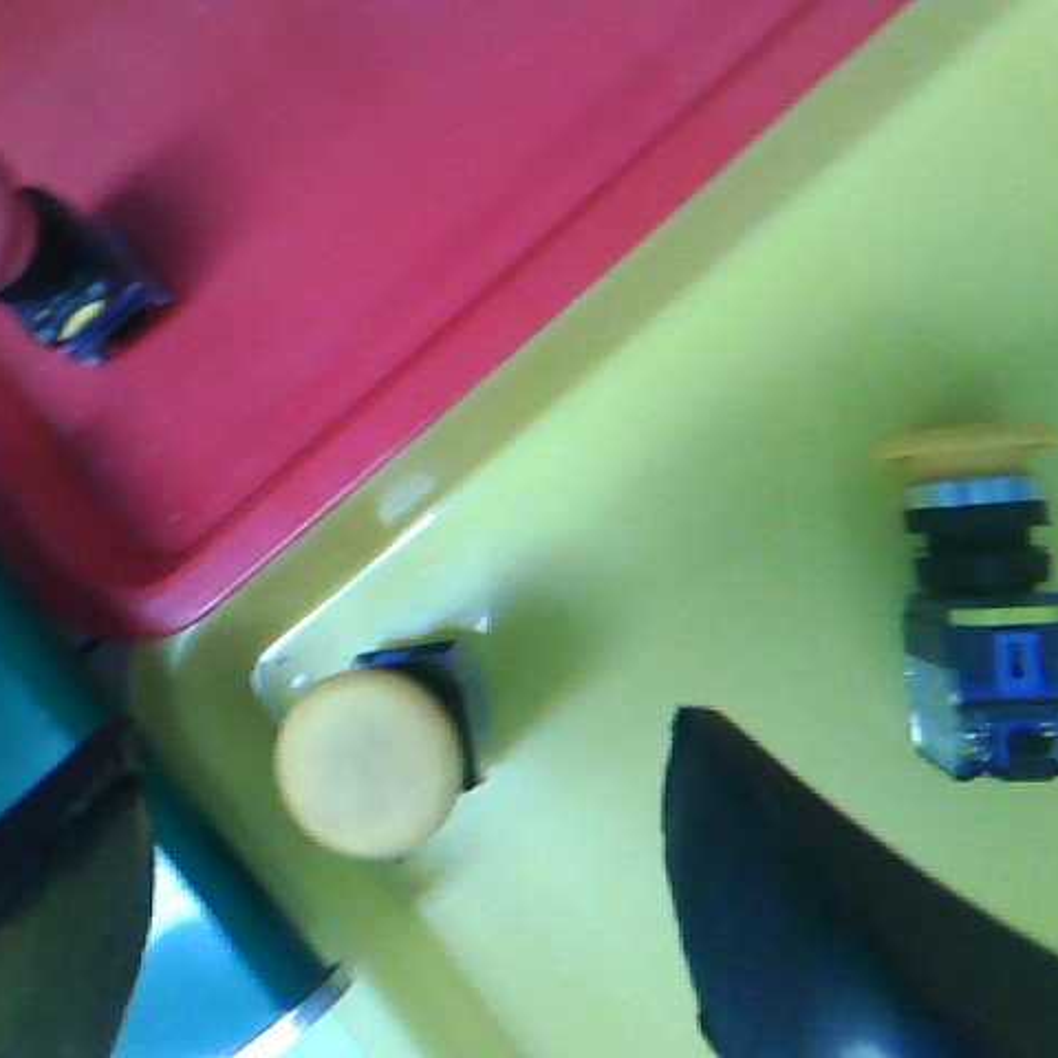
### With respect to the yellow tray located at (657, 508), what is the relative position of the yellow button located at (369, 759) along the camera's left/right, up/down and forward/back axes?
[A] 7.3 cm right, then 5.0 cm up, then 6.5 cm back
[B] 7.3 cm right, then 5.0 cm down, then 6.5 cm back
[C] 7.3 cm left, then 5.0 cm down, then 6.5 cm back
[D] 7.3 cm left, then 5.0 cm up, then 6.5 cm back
[C] 7.3 cm left, then 5.0 cm down, then 6.5 cm back

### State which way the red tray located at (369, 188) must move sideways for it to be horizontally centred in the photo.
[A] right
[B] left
[A] right

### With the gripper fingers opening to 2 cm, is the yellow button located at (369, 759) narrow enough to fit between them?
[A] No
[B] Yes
[A] No

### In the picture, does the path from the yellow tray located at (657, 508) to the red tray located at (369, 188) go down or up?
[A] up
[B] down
[A] up

